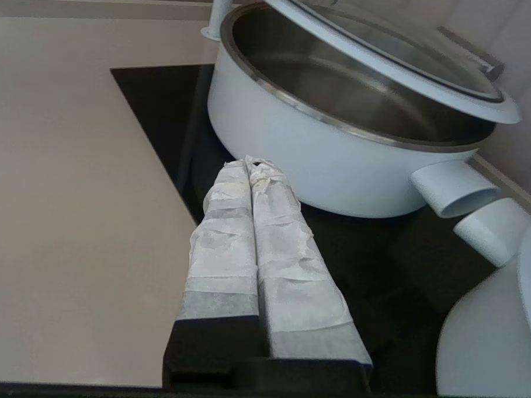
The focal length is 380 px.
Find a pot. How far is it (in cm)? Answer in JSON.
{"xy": [371, 145], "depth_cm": 33.3}
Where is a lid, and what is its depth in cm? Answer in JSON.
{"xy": [417, 45], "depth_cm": 47.5}
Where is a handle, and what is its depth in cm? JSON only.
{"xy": [457, 191], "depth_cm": 32.8}
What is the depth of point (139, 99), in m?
0.482
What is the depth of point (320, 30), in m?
0.313
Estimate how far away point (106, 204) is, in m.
0.353
